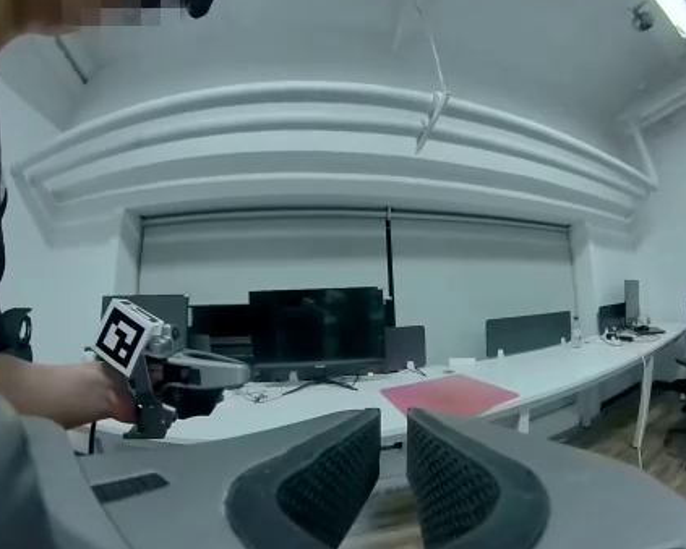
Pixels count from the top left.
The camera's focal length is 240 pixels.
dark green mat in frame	N.
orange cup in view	N.
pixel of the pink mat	x=450, y=395
